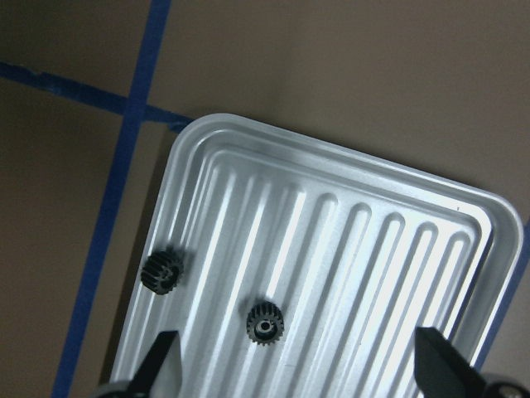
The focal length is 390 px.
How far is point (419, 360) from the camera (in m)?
0.141
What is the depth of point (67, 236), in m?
0.223
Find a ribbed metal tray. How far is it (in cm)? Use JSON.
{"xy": [368, 248], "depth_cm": 22.5}
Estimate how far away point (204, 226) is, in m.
0.221
